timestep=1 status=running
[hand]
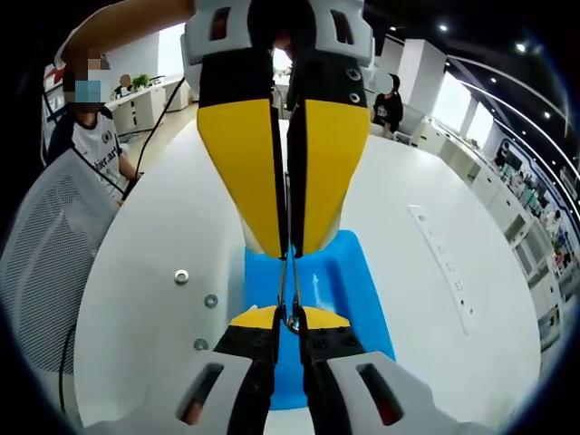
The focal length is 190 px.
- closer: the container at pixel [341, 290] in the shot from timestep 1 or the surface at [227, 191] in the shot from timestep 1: the container at pixel [341, 290] in the shot from timestep 1
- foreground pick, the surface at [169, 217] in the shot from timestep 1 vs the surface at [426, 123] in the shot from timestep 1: the surface at [169, 217] in the shot from timestep 1
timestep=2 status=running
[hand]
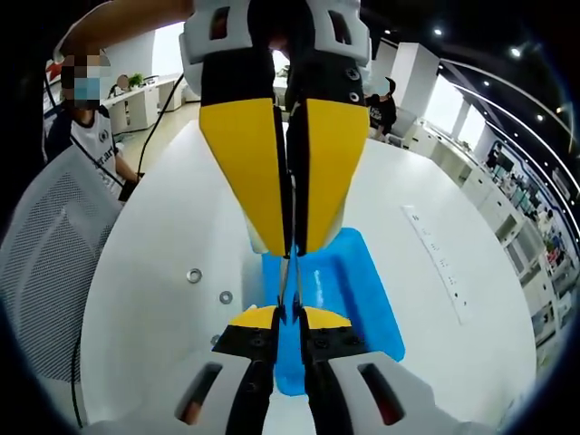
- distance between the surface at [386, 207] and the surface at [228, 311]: 36 cm
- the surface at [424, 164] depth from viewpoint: 71 cm
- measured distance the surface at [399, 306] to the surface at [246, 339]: 24 cm
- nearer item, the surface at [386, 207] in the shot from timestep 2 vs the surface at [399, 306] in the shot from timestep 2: the surface at [399, 306] in the shot from timestep 2
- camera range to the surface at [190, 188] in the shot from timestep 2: 31 cm
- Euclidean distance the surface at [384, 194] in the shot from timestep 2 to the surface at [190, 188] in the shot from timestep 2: 41 cm
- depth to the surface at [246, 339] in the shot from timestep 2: 7 cm
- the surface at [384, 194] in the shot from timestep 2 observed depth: 41 cm
